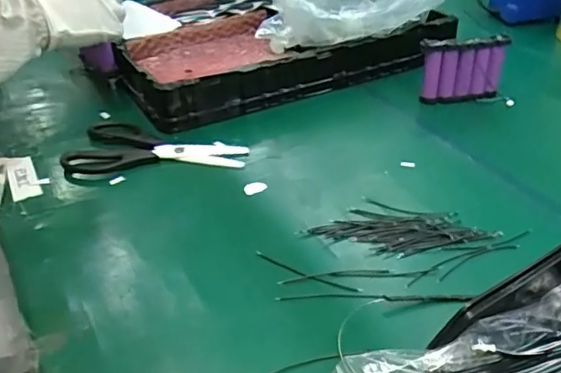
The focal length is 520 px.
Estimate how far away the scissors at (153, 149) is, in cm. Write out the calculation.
Opposite edges: (60, 164), (248, 148)
Actual span across the view ≈ 21.2 cm
Span in the image = √((248 - 60)² + (164 - 148)²) = 189 px
Distance = focal length · actual span / span in the image = 520 · 21.2 / 189 = 58.3 cm
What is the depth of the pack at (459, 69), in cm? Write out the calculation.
Opposite edges: (420, 43), (510, 43)
Actual span across the view ≈ 11.7 cm
Span in the image = 510 - 420 = 90 px
Distance = focal length · actual span / span in the image = 520 · 11.7 / 90 = 67.6 cm
